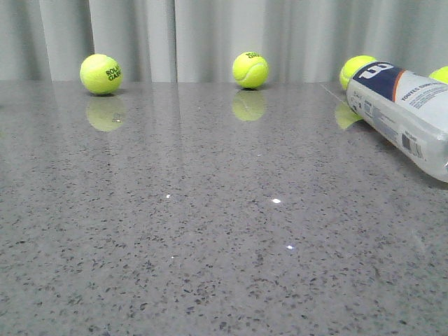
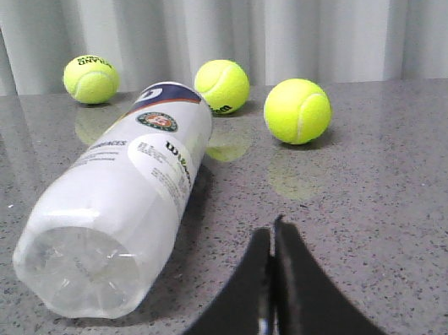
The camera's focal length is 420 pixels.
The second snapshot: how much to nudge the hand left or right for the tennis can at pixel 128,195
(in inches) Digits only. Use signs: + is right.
-2.9
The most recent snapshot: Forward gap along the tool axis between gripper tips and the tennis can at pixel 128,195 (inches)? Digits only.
3.5
